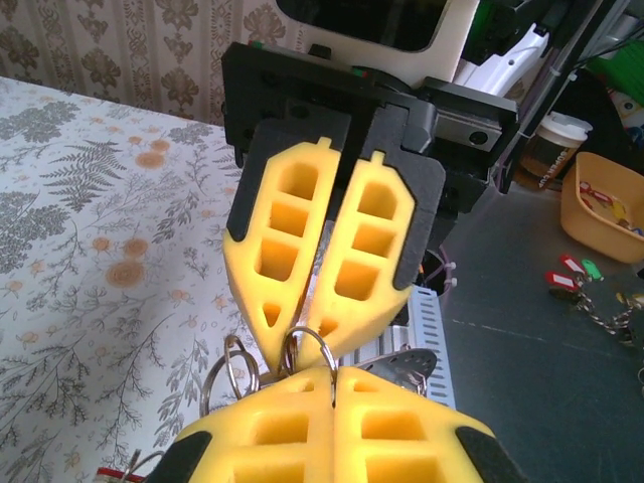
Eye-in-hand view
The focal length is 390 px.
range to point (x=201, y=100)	73 cm
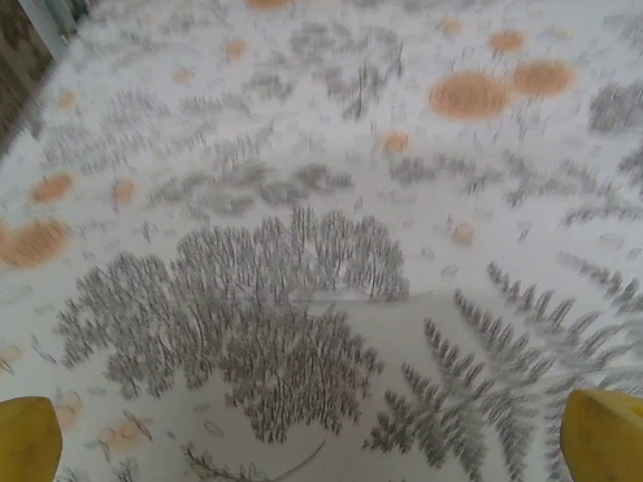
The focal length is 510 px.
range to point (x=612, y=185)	23 cm
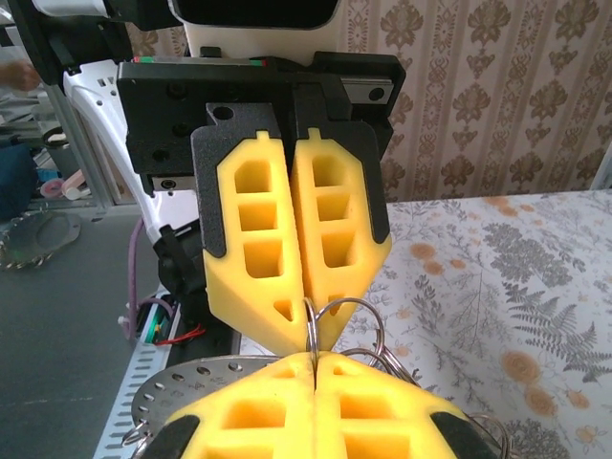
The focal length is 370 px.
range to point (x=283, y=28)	12 cm
